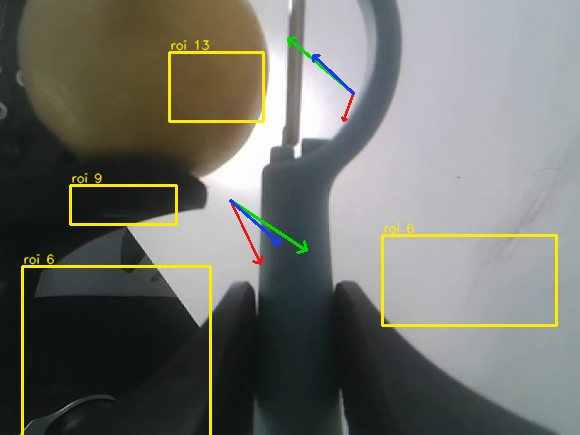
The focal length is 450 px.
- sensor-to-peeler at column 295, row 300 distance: 107 mm
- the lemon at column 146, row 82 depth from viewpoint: 93 mm
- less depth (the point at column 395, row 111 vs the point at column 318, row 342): The point at column 318, row 342
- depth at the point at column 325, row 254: 114 mm
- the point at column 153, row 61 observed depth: 93 mm
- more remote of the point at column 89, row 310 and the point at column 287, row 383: The point at column 89, row 310
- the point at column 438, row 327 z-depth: 305 mm
